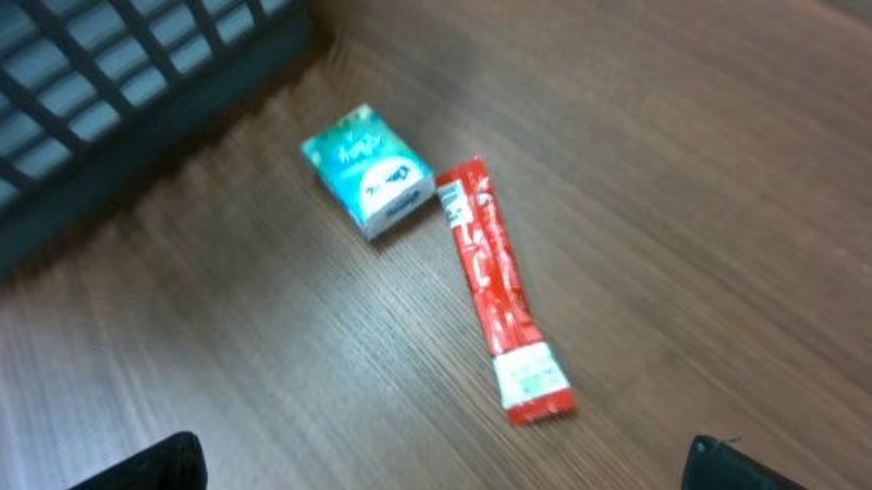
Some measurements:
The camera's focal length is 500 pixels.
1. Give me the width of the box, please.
About 5.1 centimetres
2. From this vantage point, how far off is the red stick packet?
About 24.4 centimetres
